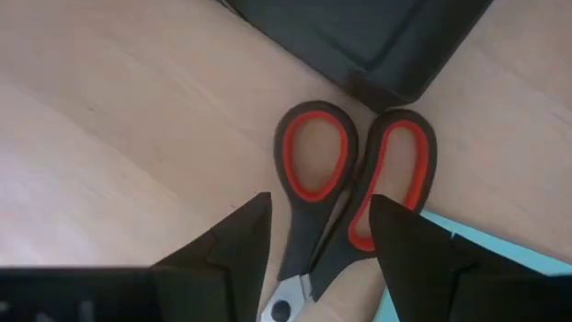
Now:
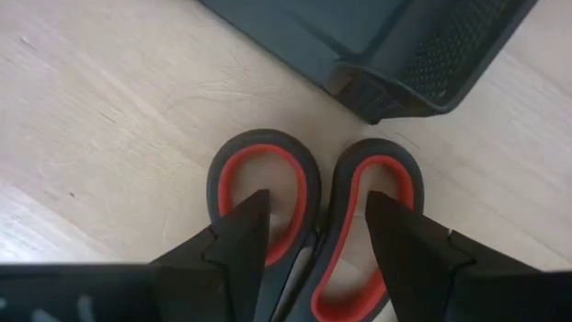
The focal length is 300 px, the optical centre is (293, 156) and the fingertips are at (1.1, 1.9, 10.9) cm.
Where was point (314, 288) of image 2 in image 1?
[349, 223]
